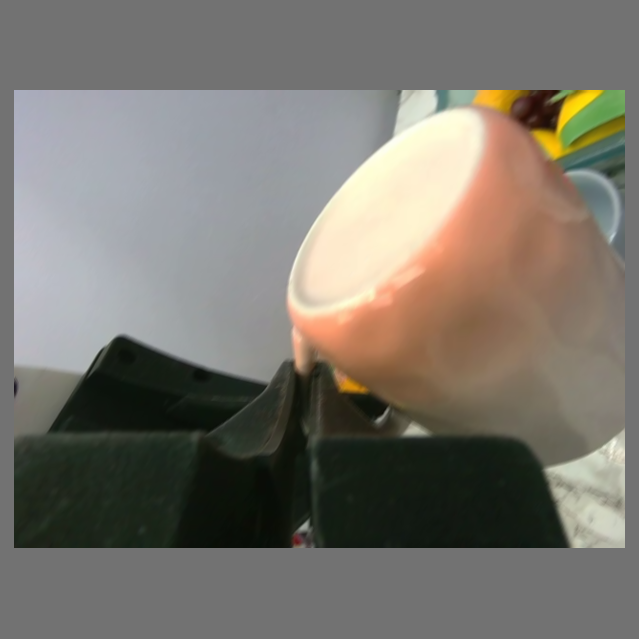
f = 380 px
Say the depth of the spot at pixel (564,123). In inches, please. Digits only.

12

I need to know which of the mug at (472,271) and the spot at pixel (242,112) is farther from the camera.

spot at pixel (242,112)

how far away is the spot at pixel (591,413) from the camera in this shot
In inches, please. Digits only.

4

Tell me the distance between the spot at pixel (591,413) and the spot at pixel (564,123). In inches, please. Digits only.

12

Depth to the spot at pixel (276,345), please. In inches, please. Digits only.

30

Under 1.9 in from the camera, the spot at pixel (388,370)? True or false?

False

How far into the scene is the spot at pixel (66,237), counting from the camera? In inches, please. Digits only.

24

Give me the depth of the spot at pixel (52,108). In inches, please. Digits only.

22

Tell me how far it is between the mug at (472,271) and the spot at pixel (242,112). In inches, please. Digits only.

28

